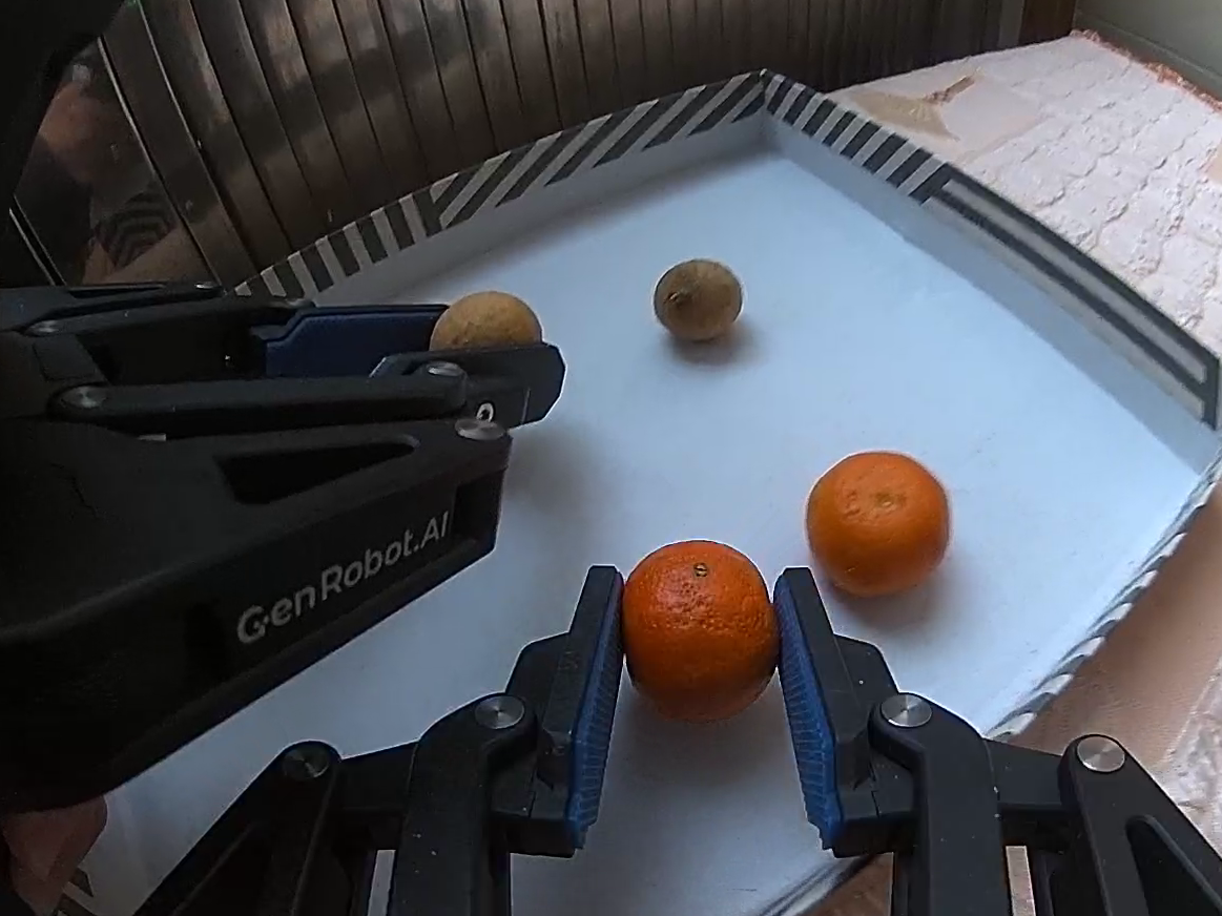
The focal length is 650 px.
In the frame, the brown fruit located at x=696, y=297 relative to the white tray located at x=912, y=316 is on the left.
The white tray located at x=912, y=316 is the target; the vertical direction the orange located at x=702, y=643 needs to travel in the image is up.
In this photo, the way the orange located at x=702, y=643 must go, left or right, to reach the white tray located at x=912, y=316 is right.
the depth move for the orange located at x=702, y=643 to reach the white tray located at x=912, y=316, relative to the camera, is farther
